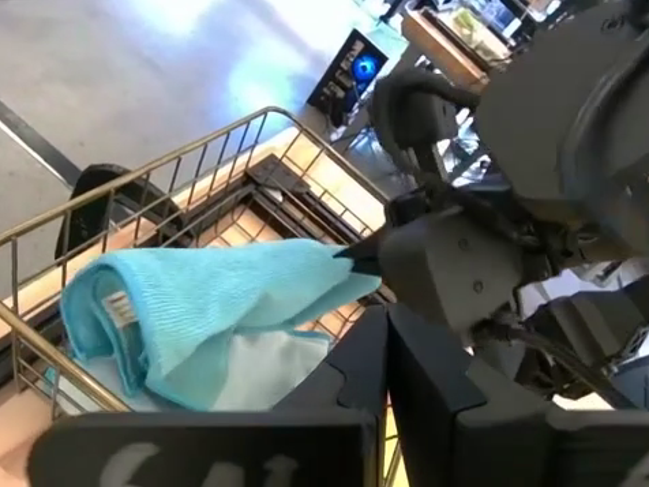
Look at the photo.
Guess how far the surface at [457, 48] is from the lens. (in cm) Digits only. 156.4
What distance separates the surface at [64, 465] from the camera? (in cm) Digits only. 3.6
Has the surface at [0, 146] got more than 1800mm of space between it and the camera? Nope
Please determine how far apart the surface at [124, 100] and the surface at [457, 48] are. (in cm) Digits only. 125.3
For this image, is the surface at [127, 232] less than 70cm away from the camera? Yep
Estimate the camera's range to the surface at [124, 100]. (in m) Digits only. 1.704
